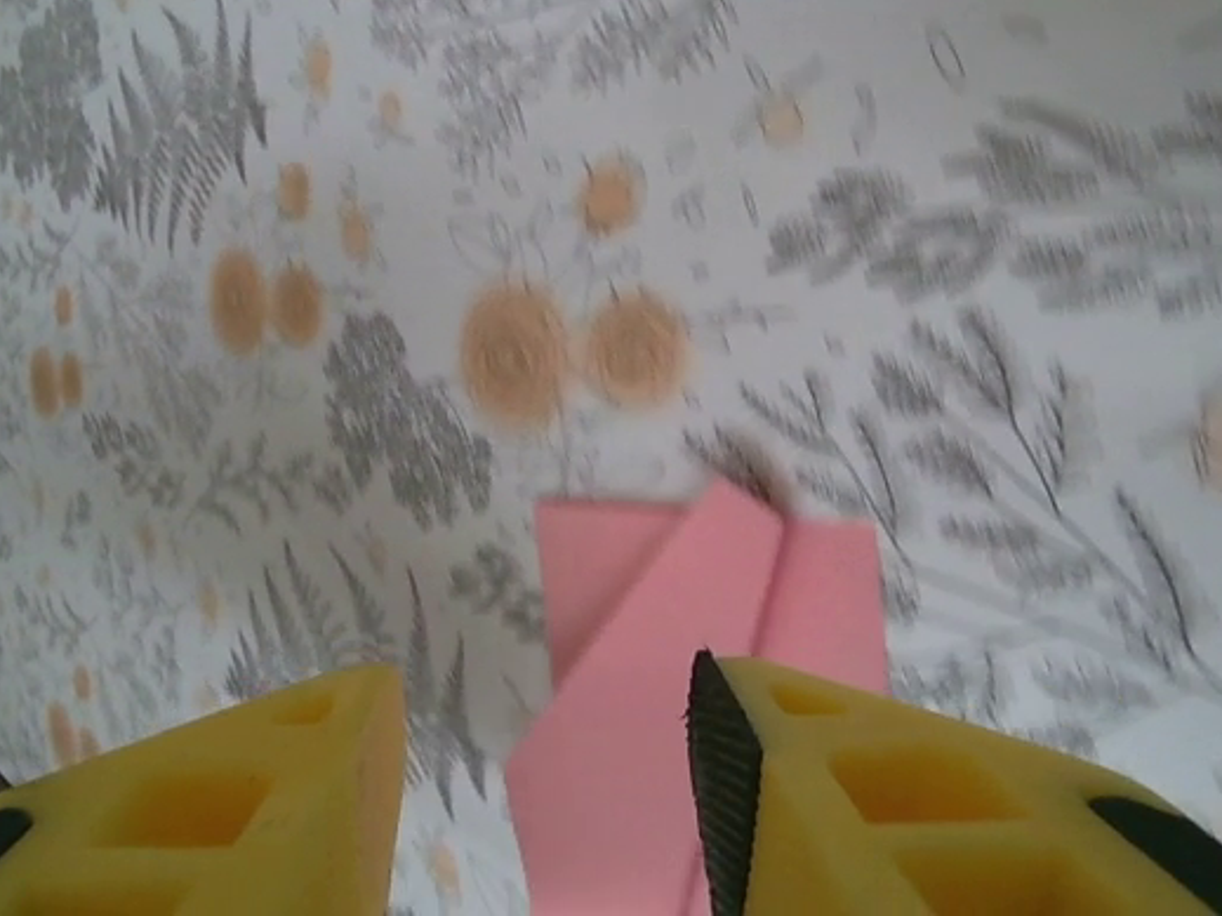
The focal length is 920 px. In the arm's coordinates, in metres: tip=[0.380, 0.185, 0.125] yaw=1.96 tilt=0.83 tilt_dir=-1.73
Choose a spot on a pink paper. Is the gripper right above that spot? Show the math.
Pink paper: at (599, 785)
Going straight down, the gripper lands at: (951, 510)
Gap right in the picture ≈ -0.077 m
Gap up in the picture ≈ -0.075 m
Picture right, in the arm's axes = (cos(yaw), sin(yaw)) = (cos(1.96), sin(1.96)) = (-0.379, 0.925)
Picture up, in the arm's axes = (-sin(yaw), cos(yaw)) = (-0.925, -0.379)
Move = gap right × picture right + gap up × picture up = -0.077 × (-0.379, 0.925) + (-0.075) × (-0.925, -0.379) = (0.099, -0.043) m
Goal = tip + move = (0.380, 0.185) + (0.099, -0.043) = (0.479, 0.142) m
Distance to move = √(0.099² + (-0.043)²) = 0.108 m
Lined up (within 0.02 m)? 0.108 ≥ 0.02, so no
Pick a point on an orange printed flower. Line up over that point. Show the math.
Orange printed flower: at (238, 293)
Going straight down, the gripper lands at: (951, 510)
Gap right in the picture ≈ -0.262 m
Gap up in the picture ≈ 0.048 m
Picture right, in the arm's axes = (cos(yaw), sin(yaw)) = (cos(1.96), sin(1.96)) = (-0.379, 0.925)
Picture up, in the arm's axes = (-sin(yaw), cos(yaw)) = (-0.925, -0.379)
Move = gap right × picture right + gap up × picture up = -0.262 × (-0.379, 0.925) + 0.048 × (-0.925, -0.379) = (0.055, -0.261) m
Goal = tip + move = (0.380, 0.185) + (0.055, -0.261) = (0.435, -0.076) m
Distance to move = √(0.055² + (-0.261)²) = 0.267 m
Lined up before the move (within 0.02 m)? 0.267 ≥ 0.02, so no
